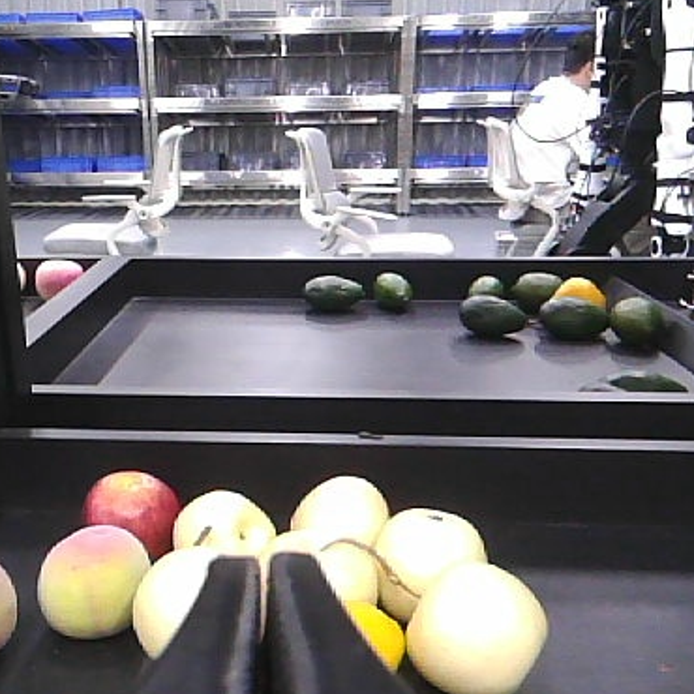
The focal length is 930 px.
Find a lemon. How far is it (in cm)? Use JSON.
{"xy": [387, 631], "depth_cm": 54.9}
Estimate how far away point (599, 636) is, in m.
0.624
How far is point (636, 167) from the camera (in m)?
2.277
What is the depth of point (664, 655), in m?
0.602
